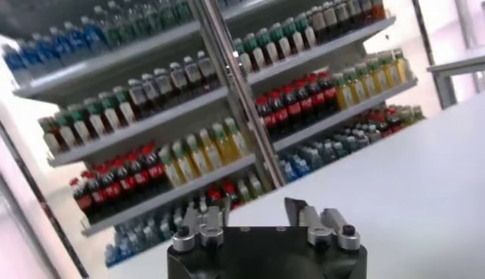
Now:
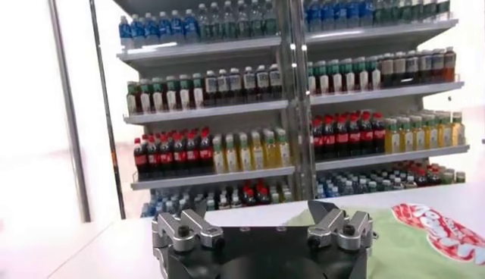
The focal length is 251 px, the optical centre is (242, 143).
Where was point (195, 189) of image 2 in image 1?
[160, 210]
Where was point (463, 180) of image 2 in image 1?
[420, 114]
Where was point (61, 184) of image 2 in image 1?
[13, 253]
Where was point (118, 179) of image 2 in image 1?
[62, 233]
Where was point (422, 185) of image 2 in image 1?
[385, 130]
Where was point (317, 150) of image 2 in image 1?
[273, 129]
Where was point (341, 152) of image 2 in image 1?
[297, 124]
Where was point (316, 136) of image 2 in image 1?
[266, 116]
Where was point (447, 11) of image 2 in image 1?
out of view
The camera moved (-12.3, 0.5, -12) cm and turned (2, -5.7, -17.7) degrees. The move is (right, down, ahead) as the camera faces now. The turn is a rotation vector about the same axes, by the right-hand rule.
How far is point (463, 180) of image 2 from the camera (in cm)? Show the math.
Match in image 1: (420, 114)
Lens distortion: small
With the camera's turn undone = (420, 114) rotated by (-2, 5.7, 17.7) degrees = (459, 185)
Parallax in y = 185 - 180 = 5 px, too small to triangulate
Estimated depth ≈ 137.1 cm
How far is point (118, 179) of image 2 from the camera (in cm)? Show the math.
Match in image 1: (62, 233)
Lens distortion: small
With the camera's turn undone = (62, 233) rotated by (-2, 5.7, 17.7) degrees = (77, 184)
Parallax in x = 77 - 118 = -41 px
Pixels from centre = 77 - 242 = -165 px
Depth = (focal length * move right - pixels from centre * move ahead) / parallax = (251 * (-12.3) - (-165) * (-12)) / (-41) = (-3087.3 - 1980) / (-41) = -5067.3 / (-41) = 123.6 cm
